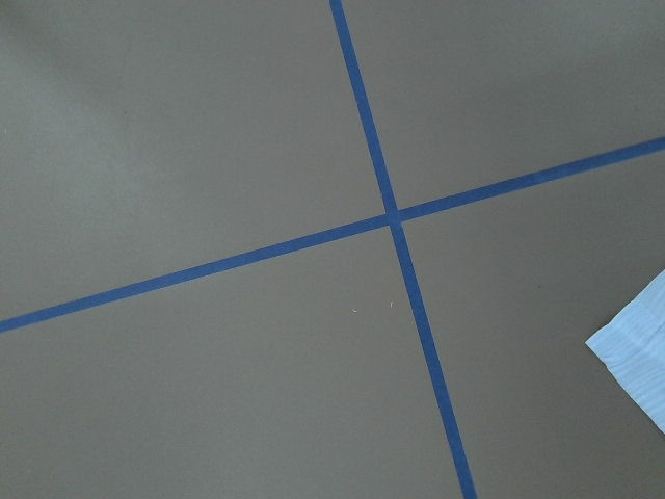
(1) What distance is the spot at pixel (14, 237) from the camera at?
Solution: About 0.445 m.
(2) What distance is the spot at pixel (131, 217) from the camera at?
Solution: About 0.431 m.
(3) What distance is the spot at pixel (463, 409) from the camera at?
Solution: About 0.375 m.
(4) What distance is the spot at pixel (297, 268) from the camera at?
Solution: About 0.405 m.
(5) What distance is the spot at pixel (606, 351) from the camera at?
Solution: About 0.361 m.
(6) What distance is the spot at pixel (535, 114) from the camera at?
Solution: About 0.391 m.
